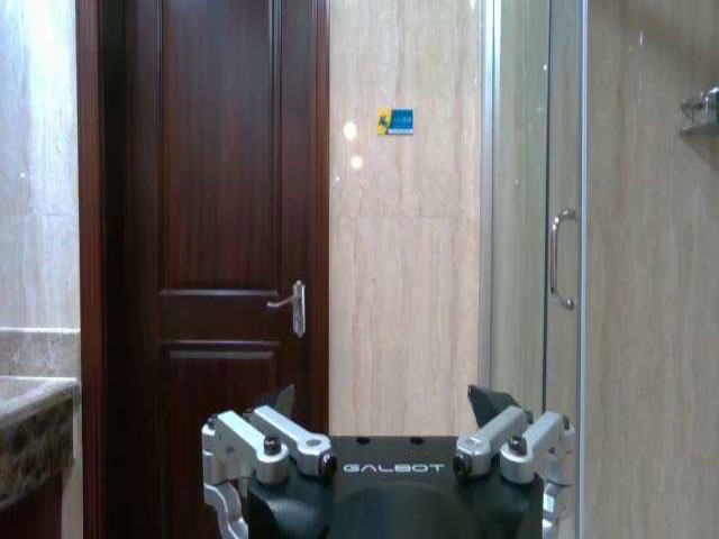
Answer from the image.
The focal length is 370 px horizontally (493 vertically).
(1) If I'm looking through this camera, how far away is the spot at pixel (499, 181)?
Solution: It's about 1157 millimetres away.
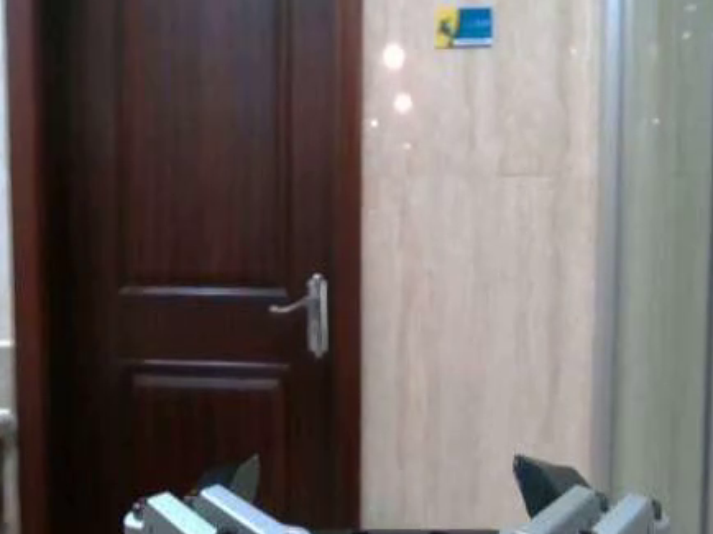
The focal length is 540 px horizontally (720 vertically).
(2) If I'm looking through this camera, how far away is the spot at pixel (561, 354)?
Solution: It's about 1122 millimetres away.
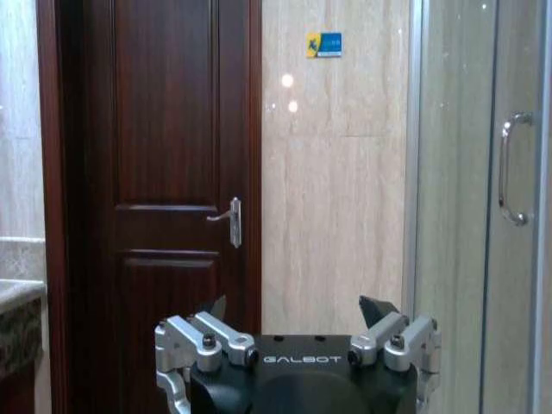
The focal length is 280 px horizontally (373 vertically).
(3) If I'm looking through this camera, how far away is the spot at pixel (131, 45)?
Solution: It's about 1102 millimetres away.
